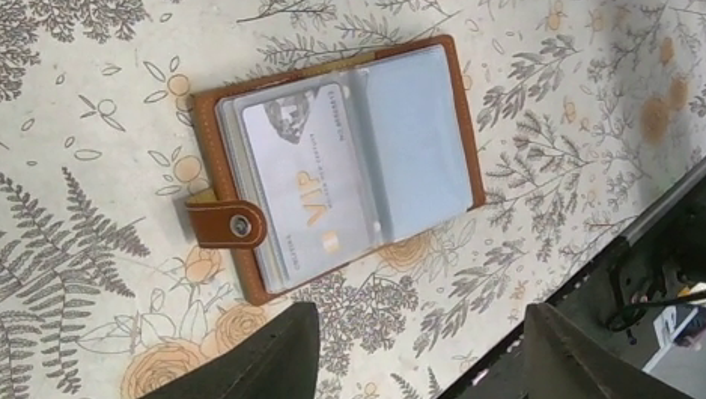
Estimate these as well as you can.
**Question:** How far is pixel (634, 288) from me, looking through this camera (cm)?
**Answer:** 48.7

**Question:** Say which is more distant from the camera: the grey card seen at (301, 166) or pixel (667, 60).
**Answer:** pixel (667, 60)

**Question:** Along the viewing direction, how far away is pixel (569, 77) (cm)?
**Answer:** 43.5

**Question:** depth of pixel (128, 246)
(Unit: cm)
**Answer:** 29.0

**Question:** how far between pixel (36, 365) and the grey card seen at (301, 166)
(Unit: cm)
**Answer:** 13.9

